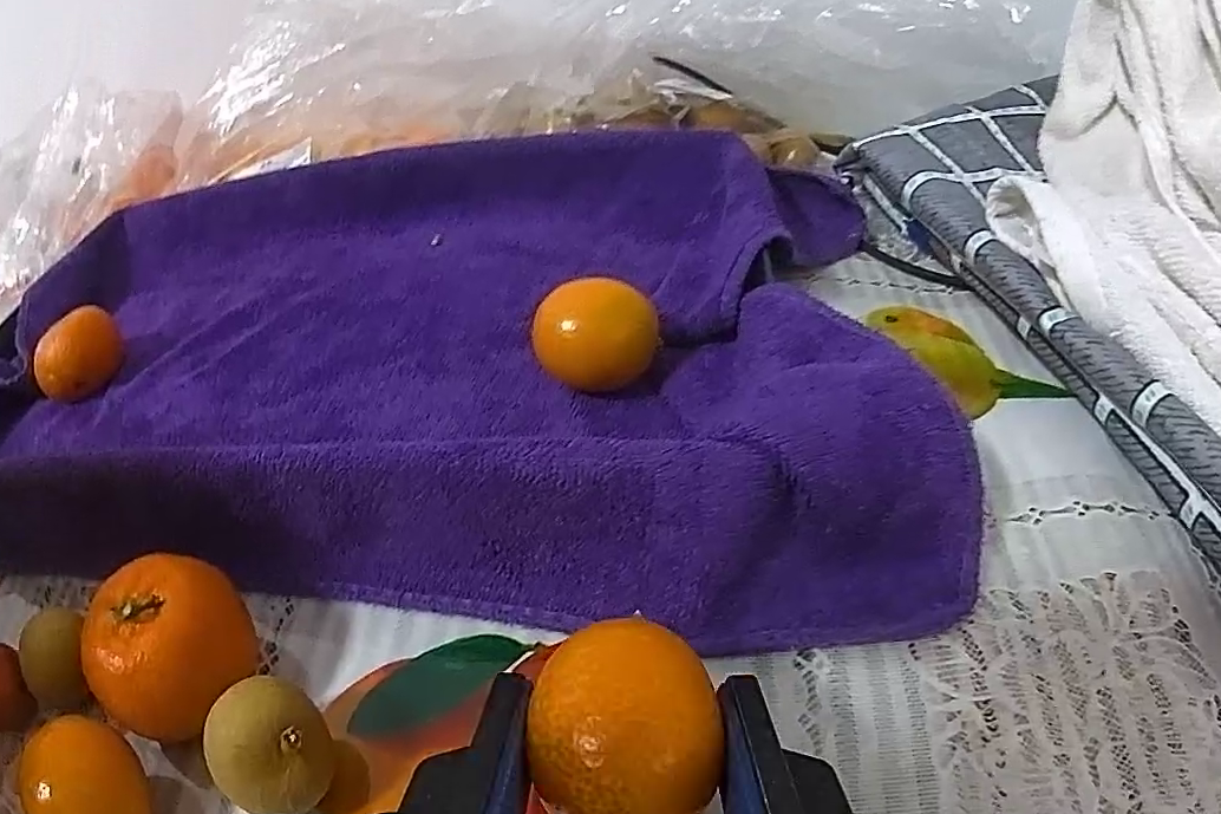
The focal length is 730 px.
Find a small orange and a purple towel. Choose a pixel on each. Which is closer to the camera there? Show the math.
Small orange: at (594, 327), depth ≈ 18.9 cm
Purple towel: at (331, 408), depth ≈ 21.3 cm
Comparison: 18.9 < 21.3
Closer: small orange
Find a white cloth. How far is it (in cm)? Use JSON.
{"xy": [1190, 206], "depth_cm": 16.3}
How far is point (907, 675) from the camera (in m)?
0.142
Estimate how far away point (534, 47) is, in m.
0.300
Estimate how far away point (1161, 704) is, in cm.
12.7
